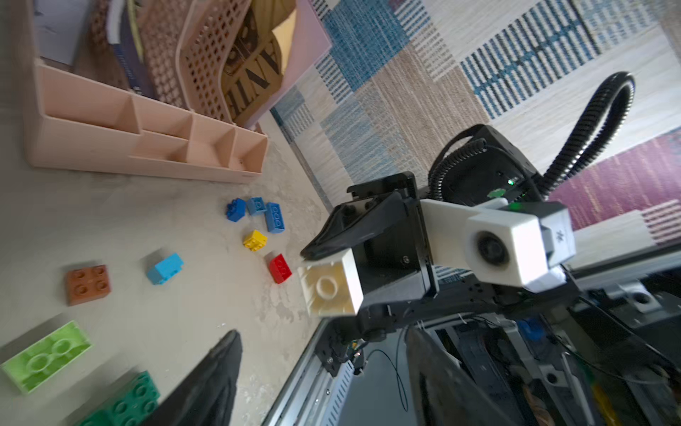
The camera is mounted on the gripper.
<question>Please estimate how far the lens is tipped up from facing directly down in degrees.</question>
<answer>64 deg</answer>
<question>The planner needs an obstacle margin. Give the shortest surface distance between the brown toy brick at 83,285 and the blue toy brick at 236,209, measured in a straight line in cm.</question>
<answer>19.4 centimetres</answer>
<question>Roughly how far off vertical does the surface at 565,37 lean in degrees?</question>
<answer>3 deg</answer>
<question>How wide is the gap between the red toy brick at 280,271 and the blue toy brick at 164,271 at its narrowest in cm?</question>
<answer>16.9 centimetres</answer>
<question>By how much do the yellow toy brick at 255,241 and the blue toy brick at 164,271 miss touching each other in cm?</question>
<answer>13.2 centimetres</answer>
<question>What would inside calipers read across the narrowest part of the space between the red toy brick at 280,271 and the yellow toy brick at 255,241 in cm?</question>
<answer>3.2 centimetres</answer>
